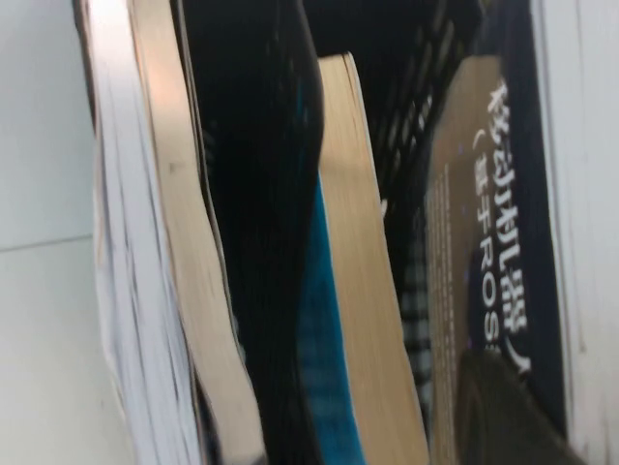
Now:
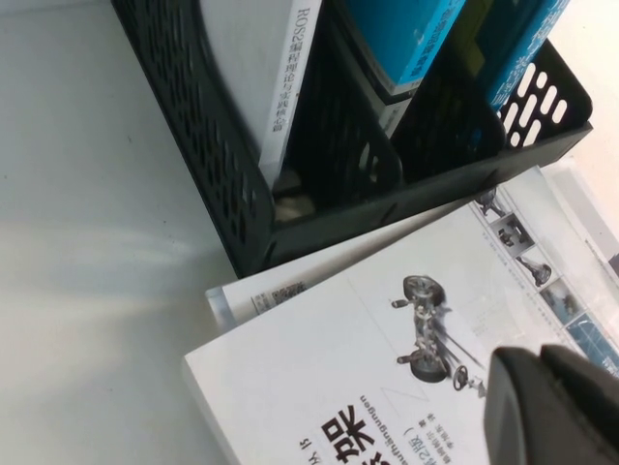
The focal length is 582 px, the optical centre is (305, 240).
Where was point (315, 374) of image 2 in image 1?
out of view
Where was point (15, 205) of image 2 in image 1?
out of view
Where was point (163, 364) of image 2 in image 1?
out of view
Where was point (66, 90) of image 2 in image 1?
[52, 321]
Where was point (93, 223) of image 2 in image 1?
out of view
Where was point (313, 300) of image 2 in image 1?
out of view
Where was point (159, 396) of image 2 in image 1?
out of view
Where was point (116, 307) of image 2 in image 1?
out of view
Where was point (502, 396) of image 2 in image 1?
on the gripper
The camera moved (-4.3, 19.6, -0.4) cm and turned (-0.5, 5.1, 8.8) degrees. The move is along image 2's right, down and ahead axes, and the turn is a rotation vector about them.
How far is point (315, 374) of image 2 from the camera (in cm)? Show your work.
In image 1: out of view, so can't triangulate
Estimated depth ≈ 30.7 cm
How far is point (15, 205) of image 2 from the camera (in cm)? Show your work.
In image 1: out of view, so can't triangulate
Estimated depth ≈ 37.5 cm
